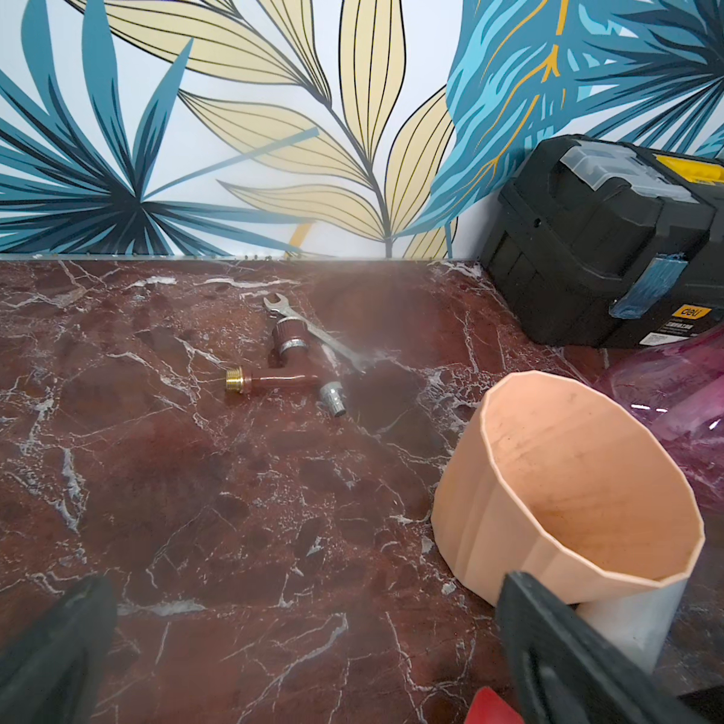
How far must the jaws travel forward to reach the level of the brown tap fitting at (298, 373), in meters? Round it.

About 0.29 m, forward only.

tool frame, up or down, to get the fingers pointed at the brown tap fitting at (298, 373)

The gripper should go down.

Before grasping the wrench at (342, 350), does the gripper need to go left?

no

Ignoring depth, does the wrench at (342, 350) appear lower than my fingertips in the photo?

No.

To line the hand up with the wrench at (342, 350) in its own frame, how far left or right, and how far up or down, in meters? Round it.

The gripper should go 0.04 m right and 0.11 m down.

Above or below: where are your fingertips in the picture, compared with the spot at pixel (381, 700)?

In the picture, the fingertips are above the spot at pixel (381, 700).

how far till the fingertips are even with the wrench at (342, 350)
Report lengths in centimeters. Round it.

35 cm along the approach axis.

